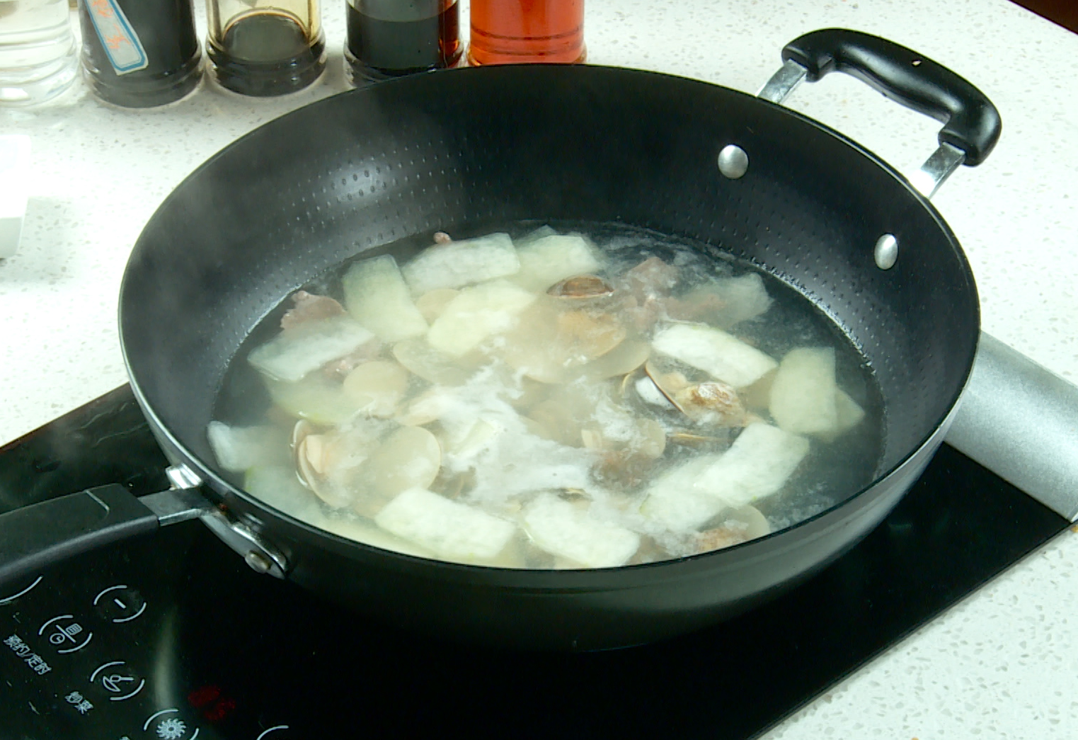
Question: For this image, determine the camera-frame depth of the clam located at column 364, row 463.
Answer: About 0.625m

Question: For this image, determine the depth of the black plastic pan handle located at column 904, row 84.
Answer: About 0.685m

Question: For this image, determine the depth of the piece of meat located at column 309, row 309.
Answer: About 0.694m

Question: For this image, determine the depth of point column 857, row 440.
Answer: About 0.647m

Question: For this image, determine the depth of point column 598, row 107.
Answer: About 0.734m

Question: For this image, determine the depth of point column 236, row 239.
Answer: About 0.693m

